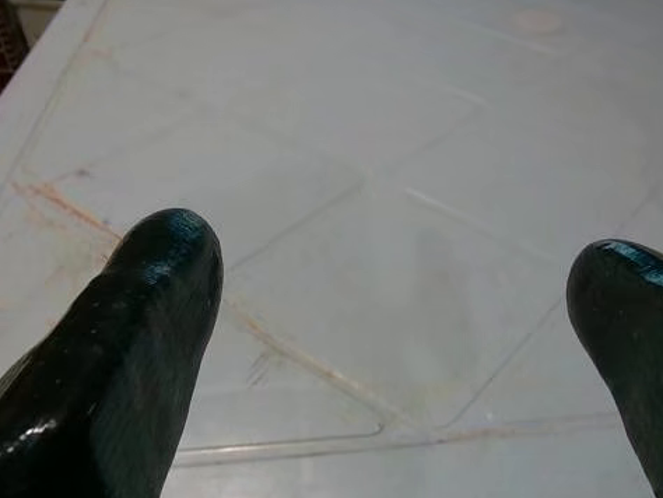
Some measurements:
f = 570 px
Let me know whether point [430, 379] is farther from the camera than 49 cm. no
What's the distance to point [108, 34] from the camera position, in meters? about 0.411 m
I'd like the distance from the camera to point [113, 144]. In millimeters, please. about 312 mm
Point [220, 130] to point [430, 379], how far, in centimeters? about 19.1 cm
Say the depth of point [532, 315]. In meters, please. about 0.234 m
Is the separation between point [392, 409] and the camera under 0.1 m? no
